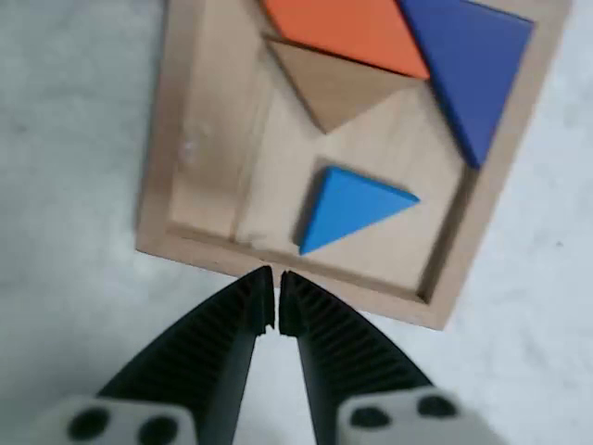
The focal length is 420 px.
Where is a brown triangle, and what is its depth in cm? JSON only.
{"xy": [333, 85], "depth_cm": 15.4}
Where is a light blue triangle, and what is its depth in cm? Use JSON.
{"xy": [348, 205], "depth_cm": 16.6}
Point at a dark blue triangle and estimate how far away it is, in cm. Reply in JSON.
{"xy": [468, 55], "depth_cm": 14.9}
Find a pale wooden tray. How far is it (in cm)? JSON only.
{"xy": [200, 139], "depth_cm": 16.0}
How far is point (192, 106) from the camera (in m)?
0.156
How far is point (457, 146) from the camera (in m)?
0.163
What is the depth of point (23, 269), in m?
0.180
